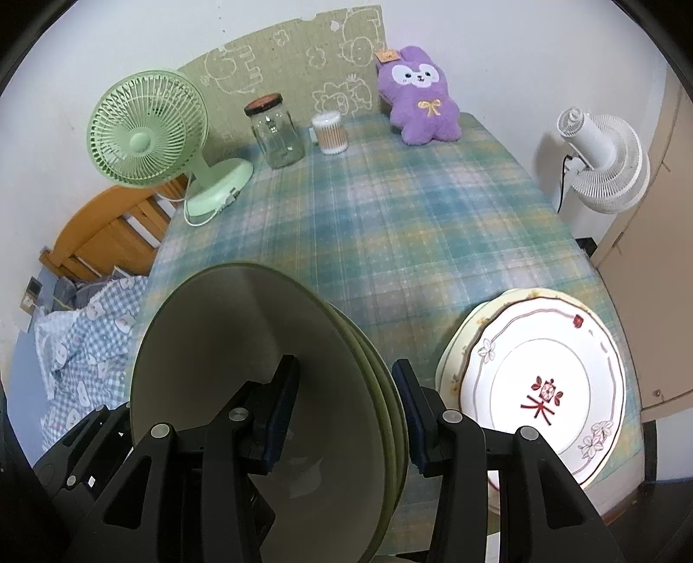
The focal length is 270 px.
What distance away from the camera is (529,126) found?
18.98 inches

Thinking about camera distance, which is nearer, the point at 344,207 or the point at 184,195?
the point at 344,207

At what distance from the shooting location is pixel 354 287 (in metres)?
0.303

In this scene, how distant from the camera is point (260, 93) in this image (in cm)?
42.3

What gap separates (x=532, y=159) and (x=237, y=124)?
817mm

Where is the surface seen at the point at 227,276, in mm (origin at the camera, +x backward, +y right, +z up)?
(-97, -46, 8)

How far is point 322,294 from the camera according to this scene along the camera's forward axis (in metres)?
0.308

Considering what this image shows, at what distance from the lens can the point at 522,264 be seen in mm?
270

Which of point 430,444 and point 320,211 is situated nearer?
point 430,444

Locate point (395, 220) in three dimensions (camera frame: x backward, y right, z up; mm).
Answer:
(-339, 67, 102)

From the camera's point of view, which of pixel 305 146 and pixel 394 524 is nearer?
pixel 394 524

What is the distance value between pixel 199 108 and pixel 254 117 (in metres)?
0.111

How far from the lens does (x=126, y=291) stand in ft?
2.314

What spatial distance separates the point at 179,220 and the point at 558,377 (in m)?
0.658

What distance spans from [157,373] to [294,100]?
22.75 inches

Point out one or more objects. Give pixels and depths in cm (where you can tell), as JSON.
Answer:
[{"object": "white fan", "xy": [604, 162]}, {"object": "plaid tablecloth", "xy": [412, 225], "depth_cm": 32.9}]

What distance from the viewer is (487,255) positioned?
285 millimetres

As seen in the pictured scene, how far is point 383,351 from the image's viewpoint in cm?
26.1
